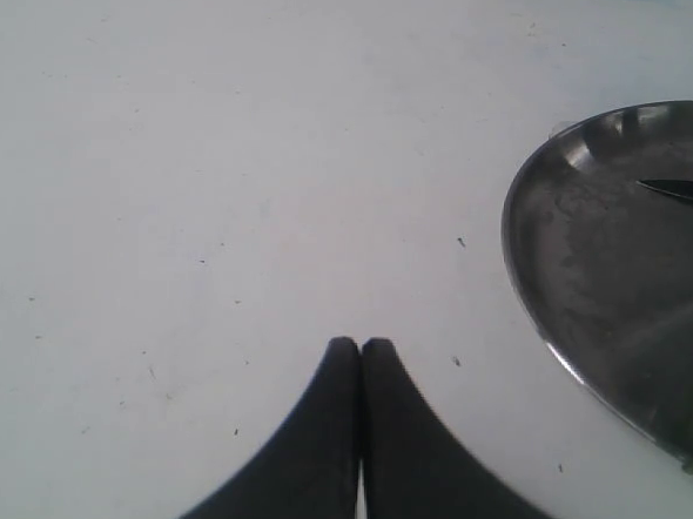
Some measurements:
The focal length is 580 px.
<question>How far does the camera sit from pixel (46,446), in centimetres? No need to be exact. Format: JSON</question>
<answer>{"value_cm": 24}</answer>
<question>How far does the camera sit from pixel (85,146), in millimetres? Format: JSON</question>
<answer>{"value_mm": 385}</answer>
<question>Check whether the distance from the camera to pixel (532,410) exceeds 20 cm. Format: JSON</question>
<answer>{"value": true}</answer>
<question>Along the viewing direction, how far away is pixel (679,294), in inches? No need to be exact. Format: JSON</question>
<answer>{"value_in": 11}</answer>
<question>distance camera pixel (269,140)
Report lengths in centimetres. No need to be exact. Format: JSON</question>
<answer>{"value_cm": 38}</answer>
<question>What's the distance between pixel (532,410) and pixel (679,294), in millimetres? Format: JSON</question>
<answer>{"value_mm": 100}</answer>
